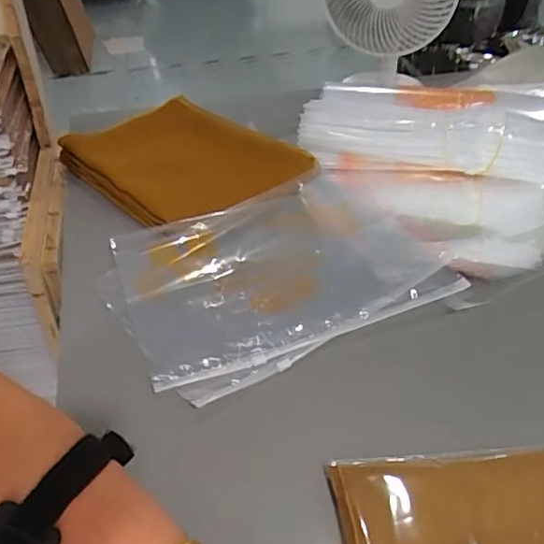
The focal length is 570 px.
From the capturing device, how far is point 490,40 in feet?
3.942

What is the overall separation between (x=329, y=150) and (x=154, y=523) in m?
0.519

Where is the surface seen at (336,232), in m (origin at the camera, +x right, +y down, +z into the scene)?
(0.070, -0.043, 0.622)

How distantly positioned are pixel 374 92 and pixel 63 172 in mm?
418

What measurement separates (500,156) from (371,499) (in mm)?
454

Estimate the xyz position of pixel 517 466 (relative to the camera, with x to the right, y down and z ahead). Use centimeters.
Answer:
(17.0, 13.5, 39.4)

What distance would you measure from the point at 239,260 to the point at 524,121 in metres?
0.366

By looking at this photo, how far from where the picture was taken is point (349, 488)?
15.09 inches

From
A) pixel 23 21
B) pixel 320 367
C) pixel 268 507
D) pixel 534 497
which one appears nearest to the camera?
pixel 534 497

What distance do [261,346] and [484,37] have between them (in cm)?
99.1

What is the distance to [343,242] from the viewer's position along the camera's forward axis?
60.8 cm

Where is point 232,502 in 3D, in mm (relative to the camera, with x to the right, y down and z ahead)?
(-30, 177, 436)

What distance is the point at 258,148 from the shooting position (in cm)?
70.4

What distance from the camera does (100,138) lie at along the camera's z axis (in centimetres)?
76.6

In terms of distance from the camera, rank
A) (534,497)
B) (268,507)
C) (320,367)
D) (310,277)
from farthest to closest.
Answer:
1. (310,277)
2. (320,367)
3. (268,507)
4. (534,497)

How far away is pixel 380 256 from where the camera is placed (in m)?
0.585

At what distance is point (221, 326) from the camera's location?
523 millimetres

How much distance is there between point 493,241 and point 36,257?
47.8 centimetres

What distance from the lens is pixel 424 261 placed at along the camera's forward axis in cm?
56.5

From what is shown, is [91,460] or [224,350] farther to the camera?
[224,350]

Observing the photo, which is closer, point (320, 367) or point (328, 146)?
point (320, 367)

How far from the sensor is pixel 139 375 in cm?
48.2

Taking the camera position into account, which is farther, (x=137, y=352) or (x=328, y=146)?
(x=328, y=146)
